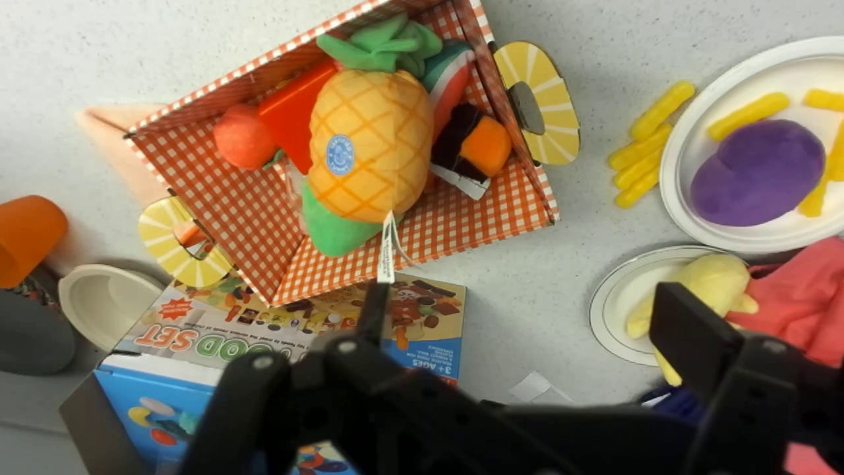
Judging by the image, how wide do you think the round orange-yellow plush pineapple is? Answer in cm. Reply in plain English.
7.5 cm, roughly.

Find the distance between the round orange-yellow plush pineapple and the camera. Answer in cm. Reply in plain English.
Maybe 28.3 cm.

